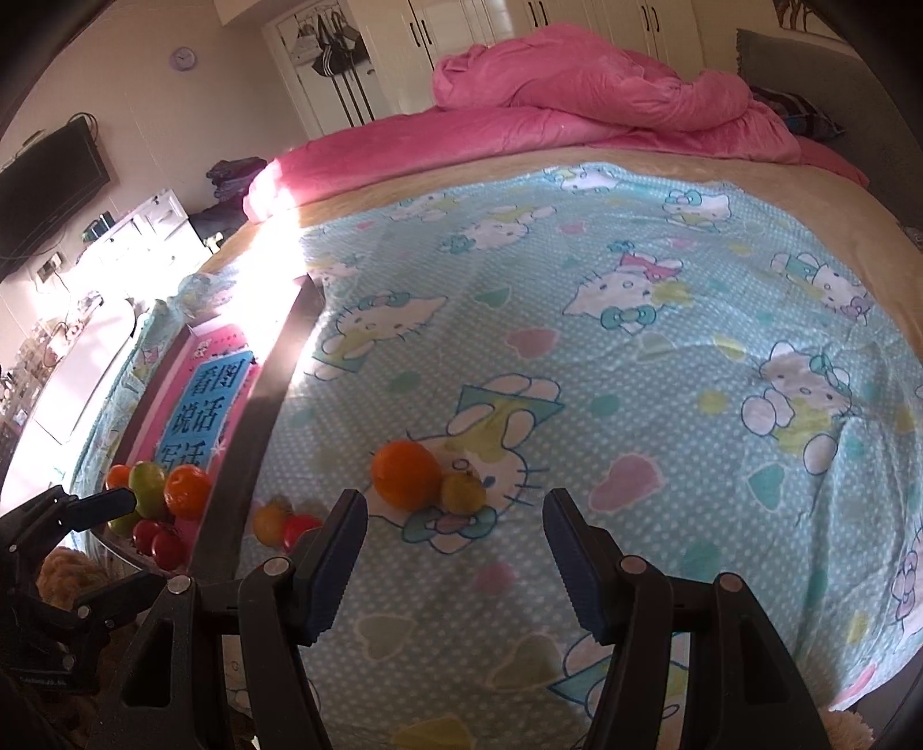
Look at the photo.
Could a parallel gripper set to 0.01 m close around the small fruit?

no

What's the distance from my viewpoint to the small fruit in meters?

0.170 m from the camera.

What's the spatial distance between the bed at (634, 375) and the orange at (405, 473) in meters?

Estimated: 0.143 m.

